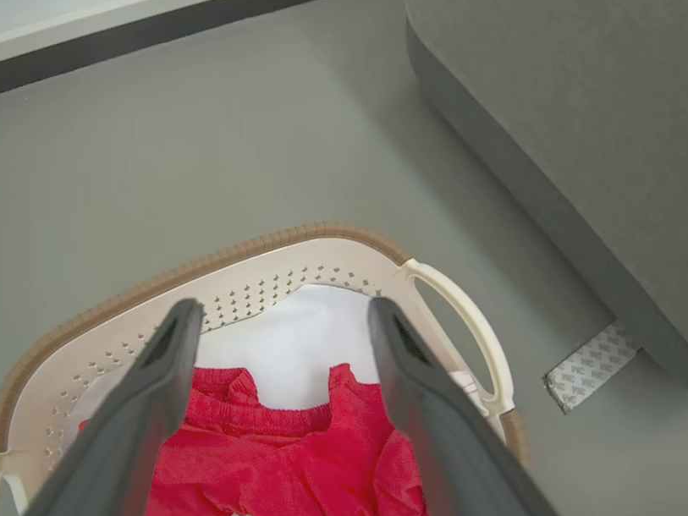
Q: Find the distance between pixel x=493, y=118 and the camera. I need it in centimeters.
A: Approximately 45.3 cm.
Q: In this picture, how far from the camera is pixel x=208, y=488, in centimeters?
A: It's roughly 23.3 cm from the lens.
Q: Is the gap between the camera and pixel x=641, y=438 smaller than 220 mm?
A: no
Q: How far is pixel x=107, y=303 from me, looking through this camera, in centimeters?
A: Roughly 24.3 cm.
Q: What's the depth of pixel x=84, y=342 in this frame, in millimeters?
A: Its depth is about 242 mm.
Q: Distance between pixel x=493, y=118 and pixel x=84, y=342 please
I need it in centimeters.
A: Somewhere around 42.9 cm.
